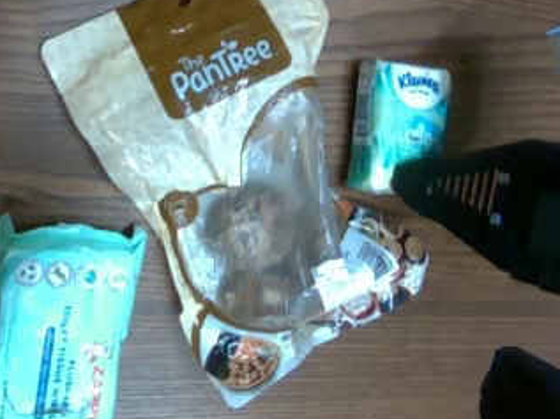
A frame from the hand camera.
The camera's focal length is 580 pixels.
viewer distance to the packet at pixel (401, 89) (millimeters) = 323
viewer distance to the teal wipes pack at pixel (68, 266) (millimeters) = 293
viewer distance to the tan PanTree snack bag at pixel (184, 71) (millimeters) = 285
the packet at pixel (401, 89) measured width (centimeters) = 5.1
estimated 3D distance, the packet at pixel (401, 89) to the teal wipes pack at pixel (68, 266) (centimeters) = 20.6
